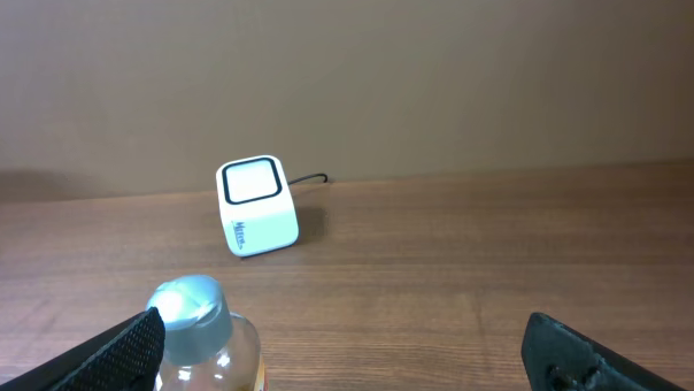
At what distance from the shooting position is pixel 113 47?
0.577m

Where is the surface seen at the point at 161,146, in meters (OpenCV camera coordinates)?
(-0.326, -0.086, 0.649)

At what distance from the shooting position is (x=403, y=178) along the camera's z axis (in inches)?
24.52

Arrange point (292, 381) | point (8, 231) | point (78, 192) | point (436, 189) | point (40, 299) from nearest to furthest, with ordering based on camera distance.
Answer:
1. point (292, 381)
2. point (40, 299)
3. point (436, 189)
4. point (8, 231)
5. point (78, 192)

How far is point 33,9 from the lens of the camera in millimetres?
562

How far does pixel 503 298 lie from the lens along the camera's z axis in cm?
35.5

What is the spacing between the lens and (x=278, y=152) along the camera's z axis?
635 mm

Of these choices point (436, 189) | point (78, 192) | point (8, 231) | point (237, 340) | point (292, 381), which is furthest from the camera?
point (78, 192)

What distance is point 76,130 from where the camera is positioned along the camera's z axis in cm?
65.1

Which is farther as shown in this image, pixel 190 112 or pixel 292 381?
pixel 190 112

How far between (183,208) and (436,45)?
474 millimetres

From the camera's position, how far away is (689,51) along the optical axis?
506 mm

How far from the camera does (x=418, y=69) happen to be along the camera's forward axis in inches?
21.66

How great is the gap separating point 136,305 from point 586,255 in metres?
0.491

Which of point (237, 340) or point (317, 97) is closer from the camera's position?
point (237, 340)

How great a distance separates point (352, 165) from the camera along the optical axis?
2.074 feet

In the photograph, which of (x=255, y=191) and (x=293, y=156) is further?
(x=293, y=156)

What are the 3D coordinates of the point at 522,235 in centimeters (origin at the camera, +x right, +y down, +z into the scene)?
(20.9, 4.7, 44.4)

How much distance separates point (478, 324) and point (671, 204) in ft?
1.111

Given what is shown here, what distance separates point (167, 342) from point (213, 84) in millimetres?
523

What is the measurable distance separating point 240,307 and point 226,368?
23.6cm

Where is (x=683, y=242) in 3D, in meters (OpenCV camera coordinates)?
(0.362, 0.050, 0.402)

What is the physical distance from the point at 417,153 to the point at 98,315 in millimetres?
483
